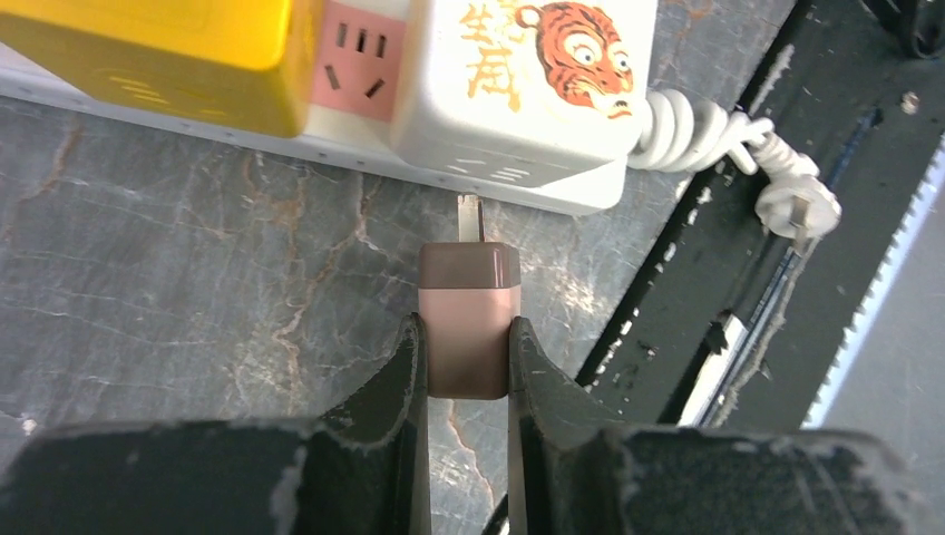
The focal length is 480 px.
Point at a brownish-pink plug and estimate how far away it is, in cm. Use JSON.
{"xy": [469, 323], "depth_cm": 13.2}
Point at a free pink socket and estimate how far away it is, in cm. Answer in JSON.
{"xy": [360, 61], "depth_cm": 15.4}
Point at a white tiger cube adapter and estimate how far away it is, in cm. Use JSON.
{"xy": [524, 77], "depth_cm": 10.7}
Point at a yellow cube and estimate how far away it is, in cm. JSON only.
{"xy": [146, 55], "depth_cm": 9.2}
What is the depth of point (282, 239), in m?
0.176
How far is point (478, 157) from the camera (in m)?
0.129
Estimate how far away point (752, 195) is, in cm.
23.6
